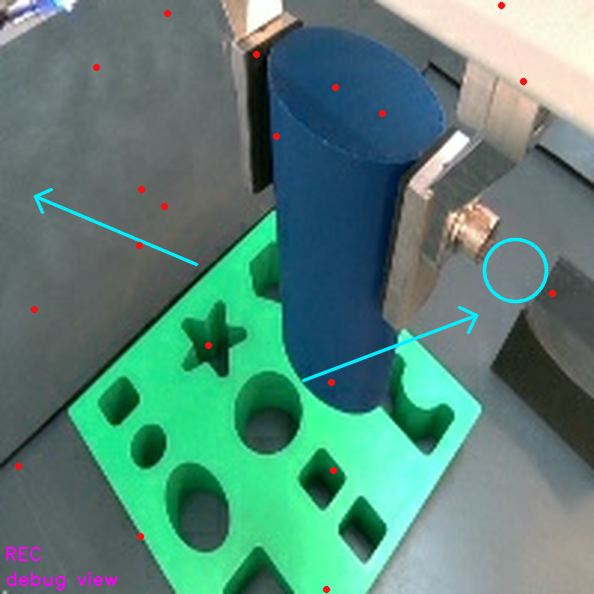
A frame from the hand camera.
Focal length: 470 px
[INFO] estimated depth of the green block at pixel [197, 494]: 38 cm
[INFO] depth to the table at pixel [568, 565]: 36 cm
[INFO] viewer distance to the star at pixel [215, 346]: 42 cm
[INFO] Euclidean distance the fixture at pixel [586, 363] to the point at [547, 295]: 6 cm
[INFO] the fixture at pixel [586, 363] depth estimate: 43 cm
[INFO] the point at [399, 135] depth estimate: 13 cm
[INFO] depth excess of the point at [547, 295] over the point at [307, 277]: 29 cm
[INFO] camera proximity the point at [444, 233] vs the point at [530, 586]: the point at [444, 233]
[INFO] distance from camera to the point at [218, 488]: 35 cm
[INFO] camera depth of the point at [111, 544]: 36 cm
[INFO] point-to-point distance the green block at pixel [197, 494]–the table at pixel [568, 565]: 30 cm
